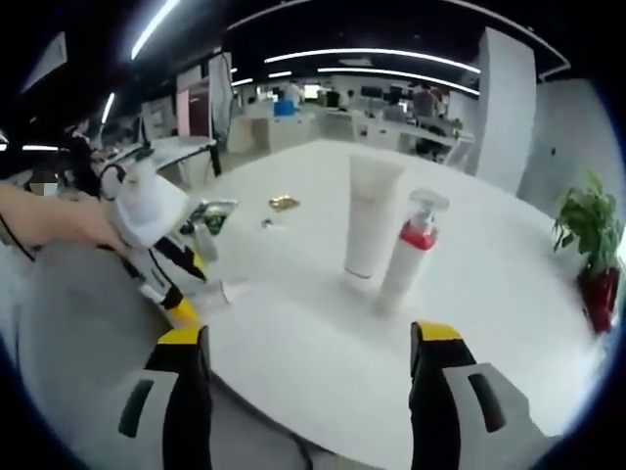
distance camera the spot at (x=344, y=188)
[1] 219 millimetres [2] 590 millimetres [3] 967 millimetres [4] 359 millimetres
-> [2]
Give the depth of the spot at (x=460, y=192) relative to the camera.
[1] 621 millimetres [2] 1140 millimetres
-> [1]
Does the camera see the upright white tube located at (x=370, y=227) at a greater distance than the pump bottle located at (x=411, y=257)?
[1] No [2] Yes
-> [2]
Tell me the distance from the viewpoint to the spot at (x=211, y=305).
[1] 273 millimetres [2] 479 millimetres [3] 838 millimetres
-> [1]
what is distance of the spot at (x=282, y=366) to the camera
[1] 207 millimetres [2] 97 millimetres [3] 21 millimetres [4] 45 millimetres
-> [1]
the spot at (x=432, y=103) further from lens than the spot at (x=330, y=94)
[1] Yes [2] No
-> [2]
camera to the spot at (x=435, y=187) distance pls
[1] 638 millimetres [2] 941 millimetres
-> [1]
